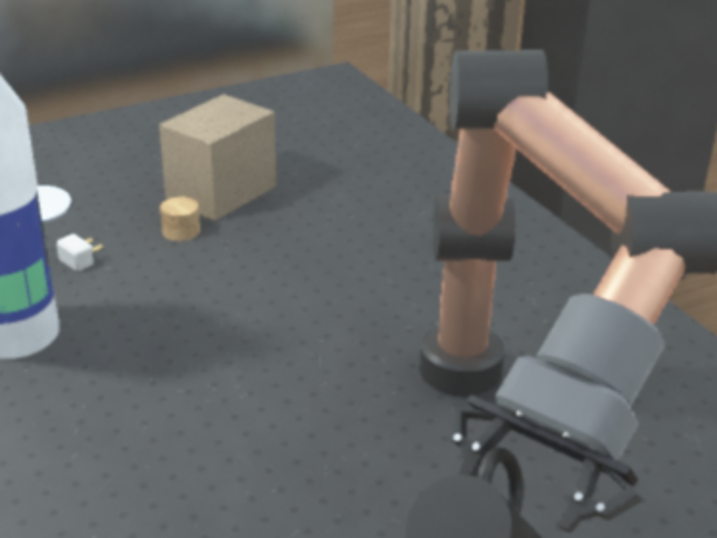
> In this picture, how far from the camera is the cylinder at x=179, y=218?
121.4 centimetres.
> Could you work out the distance between the point at x=475, y=467 and the cylinder at x=179, y=218?
56.1 centimetres.
> delta depth the point at x=108, y=52 vs the point at x=475, y=467?
80.2 centimetres.
> Roughly how far is the charger at x=75, y=252 from the point at x=571, y=143 in the actual scene?
57.6 centimetres.
> I want the one farther from the camera, the point at x=598, y=419 or the point at x=664, y=379.
The point at x=664, y=379.
> Can you estimate how far the point at x=421, y=369 is from the point at x=108, y=52?
78.2 centimetres.
> which one closer to camera, the point at x=571, y=143 or the point at x=243, y=252?
The point at x=571, y=143.
